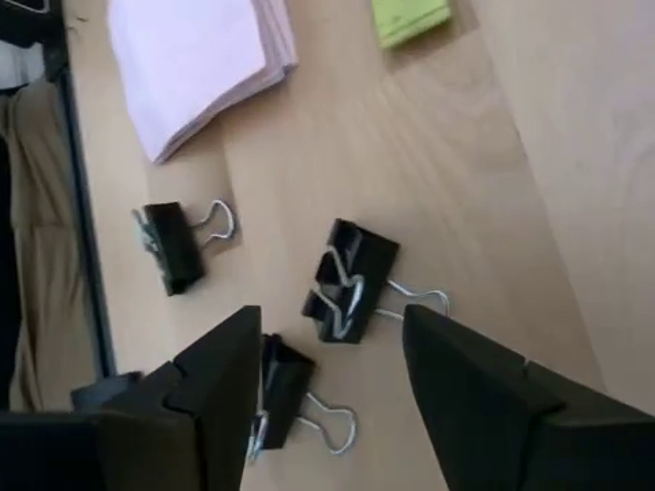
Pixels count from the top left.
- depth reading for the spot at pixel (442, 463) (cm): 8.7
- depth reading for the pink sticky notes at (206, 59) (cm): 15.6
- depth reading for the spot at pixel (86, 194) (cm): 21.8
